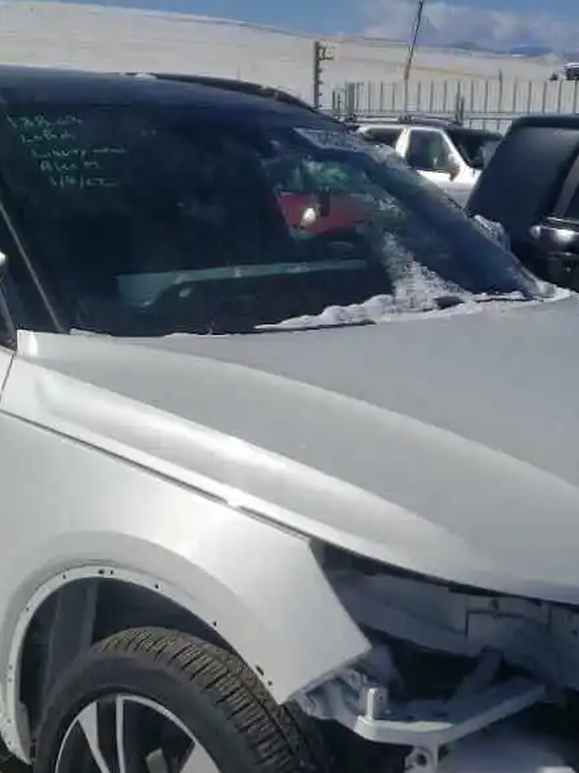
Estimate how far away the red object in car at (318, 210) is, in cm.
341.4
